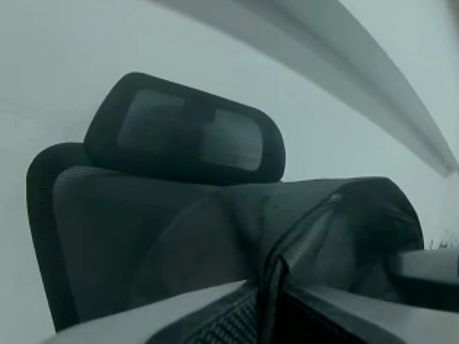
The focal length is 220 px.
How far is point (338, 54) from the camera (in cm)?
67.5
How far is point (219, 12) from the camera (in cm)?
43.8
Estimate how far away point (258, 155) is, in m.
0.447
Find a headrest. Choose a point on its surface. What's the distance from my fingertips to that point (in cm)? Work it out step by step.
Where the fingertips would meet: pixel (272, 279), depth ≈ 11.0 cm
Headrest: pixel (184, 131), depth ≈ 39.4 cm
Forward = object depth − fingertip depth = 39.4 − 11.0 = 28.4 cm
Right of the fingertips ≈ -14.4 cm
Down from the fingertips ≈ -14.0 cm
Straight-line distance = √(forward² + right² + down²) = √(28.4² + (-14.4)² + (-14.0)²) = 34.8 cm
